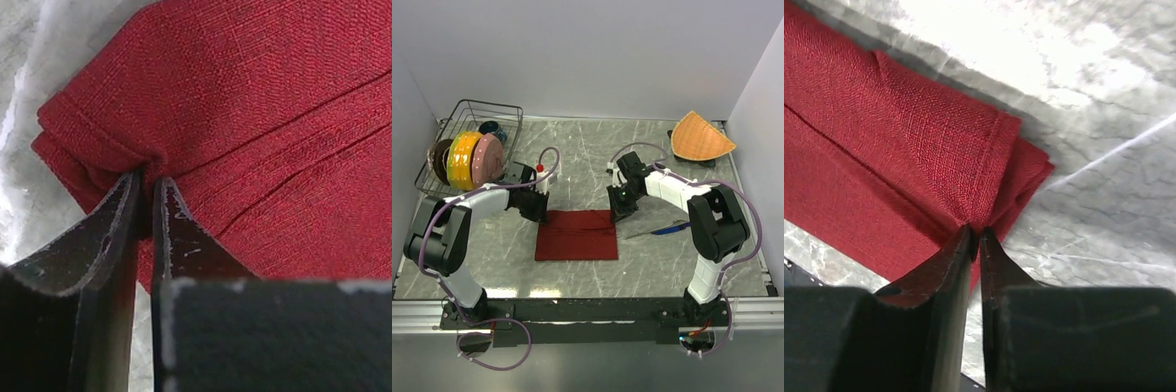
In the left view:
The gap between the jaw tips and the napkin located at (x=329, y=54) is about 71 mm.
